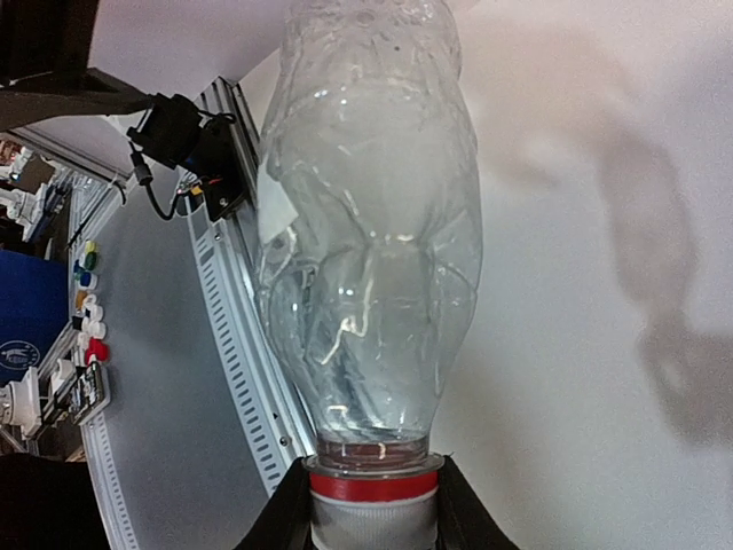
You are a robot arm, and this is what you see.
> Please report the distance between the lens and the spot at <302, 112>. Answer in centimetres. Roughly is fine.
8 cm
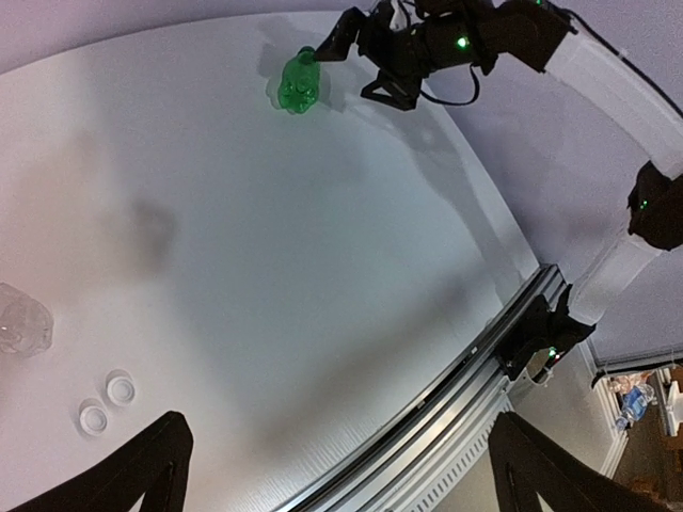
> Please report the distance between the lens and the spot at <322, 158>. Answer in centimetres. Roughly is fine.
52 cm
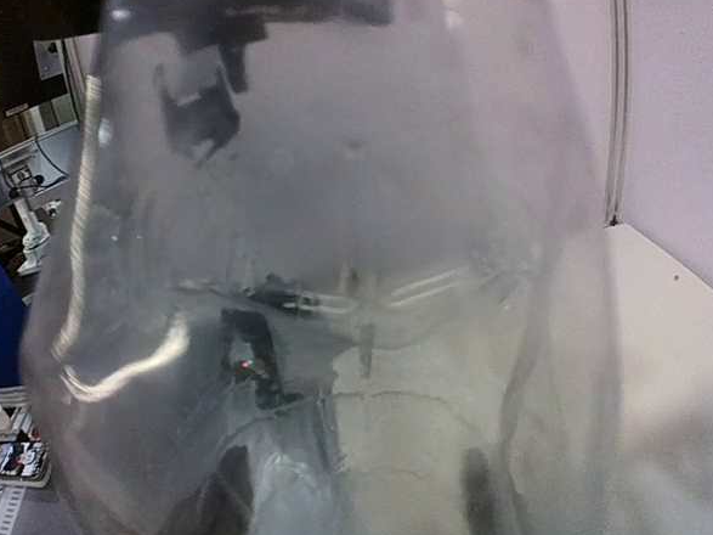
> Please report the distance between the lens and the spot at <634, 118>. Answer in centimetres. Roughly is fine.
70 cm
